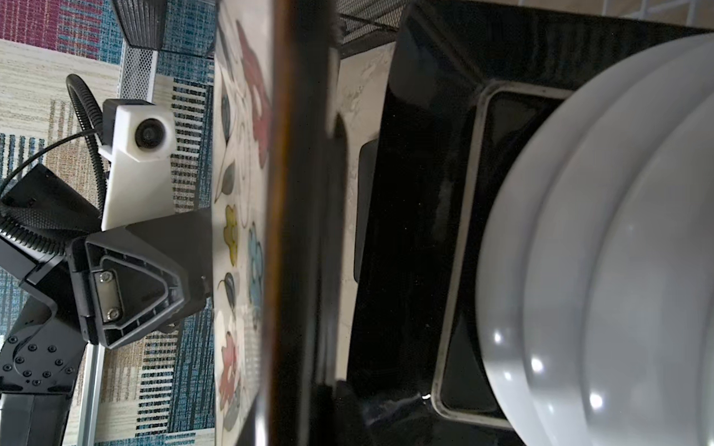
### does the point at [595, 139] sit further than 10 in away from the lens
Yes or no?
No.

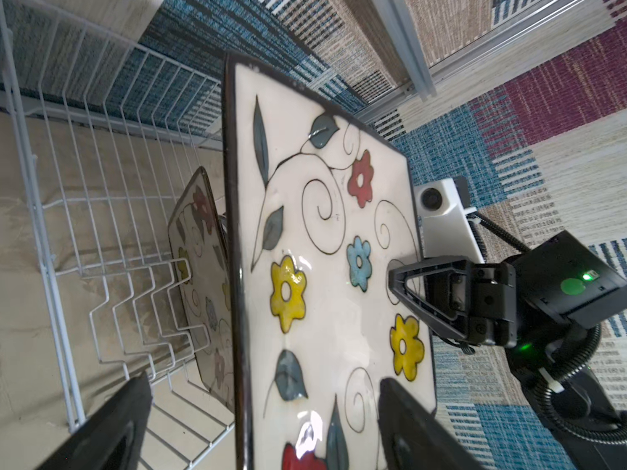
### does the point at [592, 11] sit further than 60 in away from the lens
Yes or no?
No.

